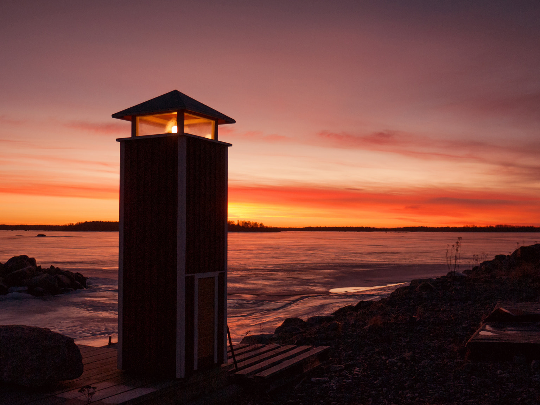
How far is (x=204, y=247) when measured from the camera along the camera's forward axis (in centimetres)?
723

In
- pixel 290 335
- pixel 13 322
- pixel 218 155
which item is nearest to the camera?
pixel 218 155

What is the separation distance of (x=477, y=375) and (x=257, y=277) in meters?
24.0

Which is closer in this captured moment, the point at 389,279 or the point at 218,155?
the point at 218,155

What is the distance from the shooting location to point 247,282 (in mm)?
28686

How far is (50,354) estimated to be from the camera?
603 cm

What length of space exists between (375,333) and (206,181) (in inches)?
224

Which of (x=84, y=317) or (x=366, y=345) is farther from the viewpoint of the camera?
(x=84, y=317)

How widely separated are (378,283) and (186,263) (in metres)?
23.6

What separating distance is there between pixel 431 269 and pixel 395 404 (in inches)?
1286

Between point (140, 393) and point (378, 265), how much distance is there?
123 feet

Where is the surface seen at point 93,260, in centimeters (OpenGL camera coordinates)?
(-1722, -567, -4617)

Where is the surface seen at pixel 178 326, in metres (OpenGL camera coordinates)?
(-1.32, -1.78, -6.78)

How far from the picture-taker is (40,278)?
22737mm

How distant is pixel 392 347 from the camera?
954 cm

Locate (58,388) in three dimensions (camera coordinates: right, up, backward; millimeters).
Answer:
(-2678, -2358, -6003)

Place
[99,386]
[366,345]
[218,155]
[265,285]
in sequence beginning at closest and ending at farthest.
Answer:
[99,386] < [218,155] < [366,345] < [265,285]

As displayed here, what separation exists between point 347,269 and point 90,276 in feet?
62.5

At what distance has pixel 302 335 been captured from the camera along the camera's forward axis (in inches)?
450

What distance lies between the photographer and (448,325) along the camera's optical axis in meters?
10.8

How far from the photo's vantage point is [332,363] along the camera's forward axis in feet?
29.6

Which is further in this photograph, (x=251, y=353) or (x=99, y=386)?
(x=251, y=353)

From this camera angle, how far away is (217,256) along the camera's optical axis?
24.6 ft
